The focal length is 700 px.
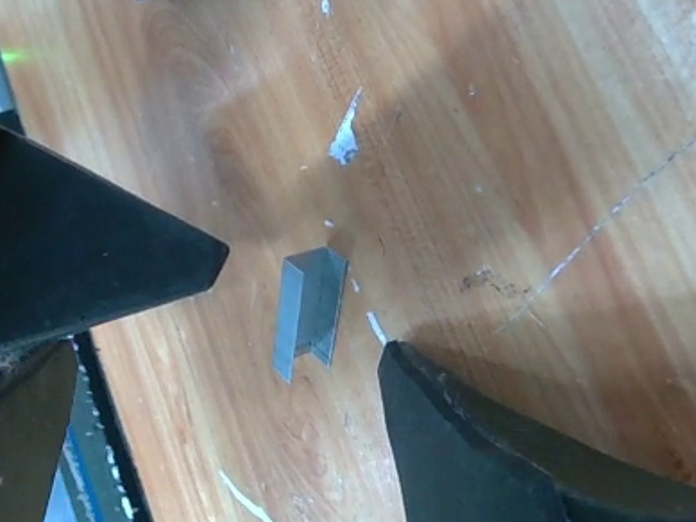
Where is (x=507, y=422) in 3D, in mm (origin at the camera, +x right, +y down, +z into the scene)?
(22, 23, 102)

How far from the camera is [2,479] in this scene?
0.103m

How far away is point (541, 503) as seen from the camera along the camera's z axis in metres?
0.075

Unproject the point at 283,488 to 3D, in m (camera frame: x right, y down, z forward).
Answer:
(-0.020, 0.069, 0.209)

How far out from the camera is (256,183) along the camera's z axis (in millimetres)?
183

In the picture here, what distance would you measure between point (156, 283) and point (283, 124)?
5.1cm

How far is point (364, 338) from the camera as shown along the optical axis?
162 mm

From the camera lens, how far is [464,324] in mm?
136

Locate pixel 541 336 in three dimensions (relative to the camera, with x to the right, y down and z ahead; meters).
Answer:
(0.032, 0.013, 0.123)

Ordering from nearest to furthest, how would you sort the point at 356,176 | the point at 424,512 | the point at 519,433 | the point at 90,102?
the point at 519,433 < the point at 424,512 < the point at 356,176 < the point at 90,102

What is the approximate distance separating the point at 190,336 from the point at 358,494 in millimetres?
90

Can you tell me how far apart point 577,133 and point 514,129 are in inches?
0.45

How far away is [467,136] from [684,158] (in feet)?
0.121

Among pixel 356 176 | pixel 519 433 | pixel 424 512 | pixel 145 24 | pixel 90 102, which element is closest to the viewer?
pixel 519 433

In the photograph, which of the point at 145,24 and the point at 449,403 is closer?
the point at 449,403

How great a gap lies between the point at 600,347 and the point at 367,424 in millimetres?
69

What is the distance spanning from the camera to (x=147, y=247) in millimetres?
175

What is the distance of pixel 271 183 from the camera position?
17.7cm

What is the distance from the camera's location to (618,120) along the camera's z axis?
104 millimetres

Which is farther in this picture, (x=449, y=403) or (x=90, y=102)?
(x=90, y=102)

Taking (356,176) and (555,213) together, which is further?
(356,176)

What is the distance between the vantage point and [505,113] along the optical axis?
11.9cm

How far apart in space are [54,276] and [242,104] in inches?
2.66
